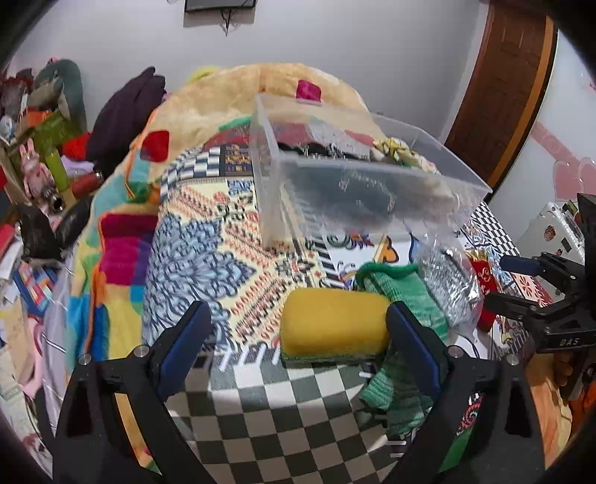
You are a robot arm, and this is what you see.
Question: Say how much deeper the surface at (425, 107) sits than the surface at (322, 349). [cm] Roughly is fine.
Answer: roughly 148 cm

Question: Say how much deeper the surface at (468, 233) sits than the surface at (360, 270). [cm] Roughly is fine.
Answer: roughly 10 cm

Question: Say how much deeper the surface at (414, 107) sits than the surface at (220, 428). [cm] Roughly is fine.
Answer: roughly 149 cm

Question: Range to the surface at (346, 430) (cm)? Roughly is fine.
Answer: roughly 10 cm

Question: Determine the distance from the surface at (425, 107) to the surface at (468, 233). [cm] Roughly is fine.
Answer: roughly 201 cm

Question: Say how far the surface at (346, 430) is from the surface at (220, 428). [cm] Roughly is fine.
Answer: roughly 7 cm

